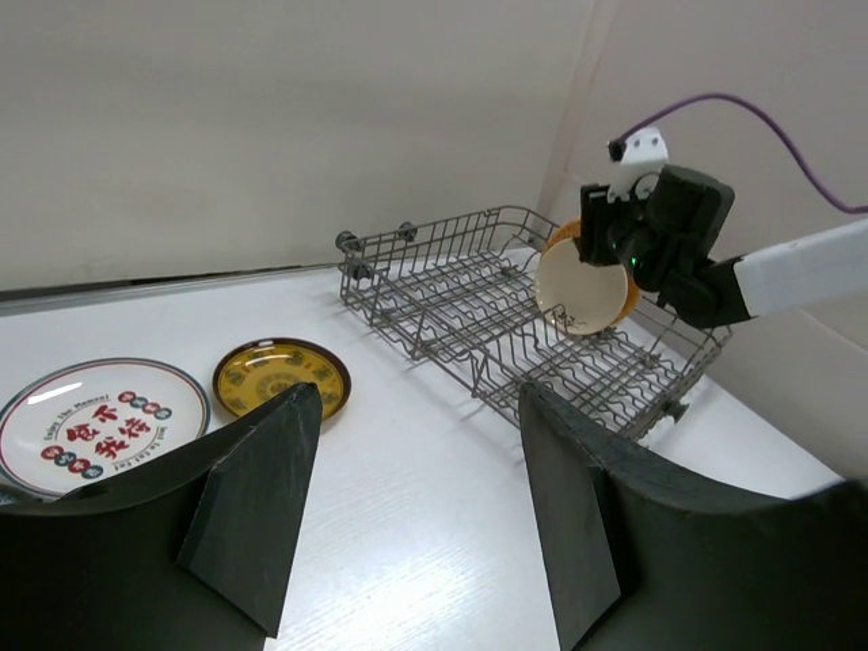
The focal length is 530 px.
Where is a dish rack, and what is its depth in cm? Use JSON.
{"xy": [444, 288], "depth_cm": 86.7}
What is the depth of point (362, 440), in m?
0.574
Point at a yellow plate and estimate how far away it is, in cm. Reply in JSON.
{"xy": [261, 369], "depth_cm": 61.8}
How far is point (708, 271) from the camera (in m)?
0.484
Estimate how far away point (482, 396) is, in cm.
66.4
